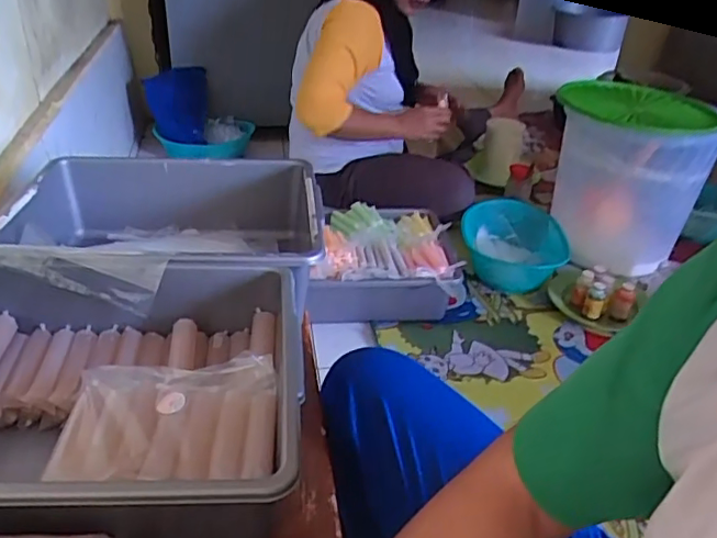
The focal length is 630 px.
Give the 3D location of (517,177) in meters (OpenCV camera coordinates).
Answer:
(0.449, -0.260, 1.810)

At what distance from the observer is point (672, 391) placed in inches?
12.33

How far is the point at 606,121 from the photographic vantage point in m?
1.402

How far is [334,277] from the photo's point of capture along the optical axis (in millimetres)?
1242

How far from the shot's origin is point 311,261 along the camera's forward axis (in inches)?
27.17

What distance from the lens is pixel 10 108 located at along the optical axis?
112.5 centimetres

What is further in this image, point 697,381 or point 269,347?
point 269,347

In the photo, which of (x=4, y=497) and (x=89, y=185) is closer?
(x=4, y=497)

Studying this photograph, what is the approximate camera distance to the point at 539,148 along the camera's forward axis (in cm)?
229.3

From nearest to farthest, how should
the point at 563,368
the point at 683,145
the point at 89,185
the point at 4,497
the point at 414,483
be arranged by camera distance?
the point at 4,497
the point at 414,483
the point at 89,185
the point at 563,368
the point at 683,145

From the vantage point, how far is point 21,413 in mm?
601

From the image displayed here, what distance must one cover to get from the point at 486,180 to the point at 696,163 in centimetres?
56.4

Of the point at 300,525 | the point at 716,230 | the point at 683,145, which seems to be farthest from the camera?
the point at 716,230

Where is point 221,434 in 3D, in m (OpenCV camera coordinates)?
(-0.113, 0.136, 0.507)

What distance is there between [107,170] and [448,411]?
1.902 feet

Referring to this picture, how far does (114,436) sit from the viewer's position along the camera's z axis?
49.9cm

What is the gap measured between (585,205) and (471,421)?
2.973ft

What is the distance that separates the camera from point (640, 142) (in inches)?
53.88

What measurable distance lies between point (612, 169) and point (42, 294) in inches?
46.56

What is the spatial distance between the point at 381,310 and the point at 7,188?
70.9 cm

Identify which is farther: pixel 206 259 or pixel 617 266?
pixel 617 266

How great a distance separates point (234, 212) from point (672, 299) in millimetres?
742

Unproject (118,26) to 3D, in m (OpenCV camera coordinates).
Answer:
(-0.775, -0.780, 1.968)
